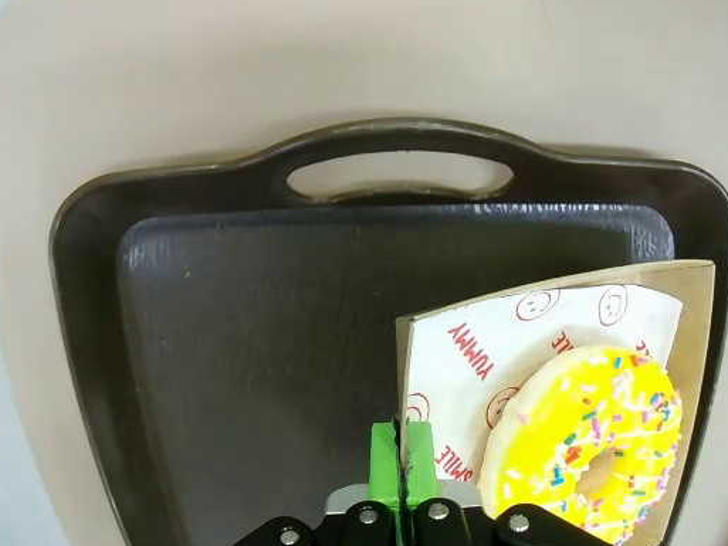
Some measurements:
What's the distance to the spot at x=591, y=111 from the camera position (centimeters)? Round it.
19cm.

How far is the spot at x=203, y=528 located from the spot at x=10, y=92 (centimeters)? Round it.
24cm.

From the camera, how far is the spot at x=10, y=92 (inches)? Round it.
8in.

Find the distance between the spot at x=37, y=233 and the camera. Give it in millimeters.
210mm.

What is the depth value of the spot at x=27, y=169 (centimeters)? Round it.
20cm.

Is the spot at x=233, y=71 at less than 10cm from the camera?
No.

